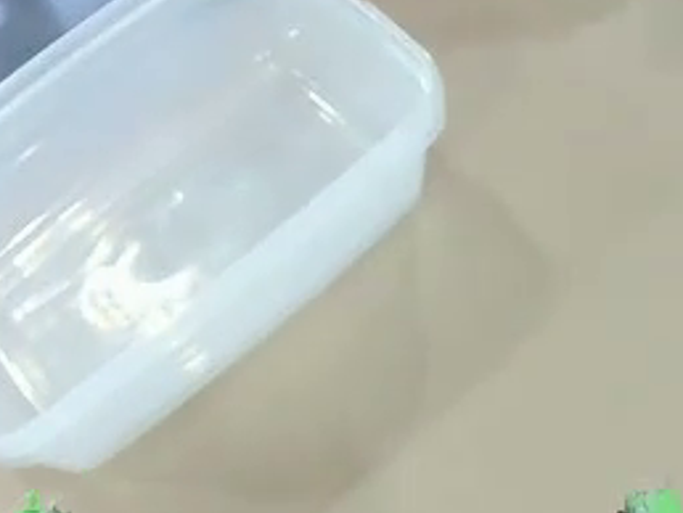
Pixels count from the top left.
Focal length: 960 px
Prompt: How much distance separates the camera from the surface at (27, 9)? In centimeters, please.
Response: 202 centimetres.

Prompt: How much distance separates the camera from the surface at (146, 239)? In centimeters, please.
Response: 62 centimetres.

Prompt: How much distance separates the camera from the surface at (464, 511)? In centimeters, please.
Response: 52 centimetres.

